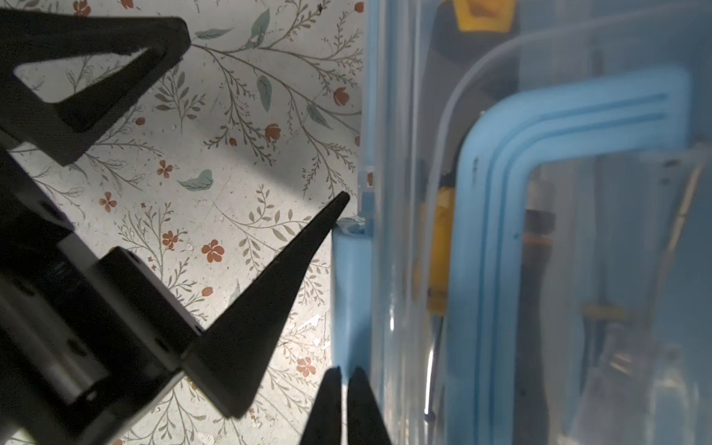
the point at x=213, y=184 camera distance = 22.2 cm
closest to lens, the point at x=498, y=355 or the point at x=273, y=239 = the point at x=498, y=355
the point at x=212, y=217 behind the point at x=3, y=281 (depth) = 15.1 cm
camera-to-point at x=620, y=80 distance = 7.7 cm
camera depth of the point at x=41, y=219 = 8.1 cm
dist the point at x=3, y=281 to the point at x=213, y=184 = 15.5 cm
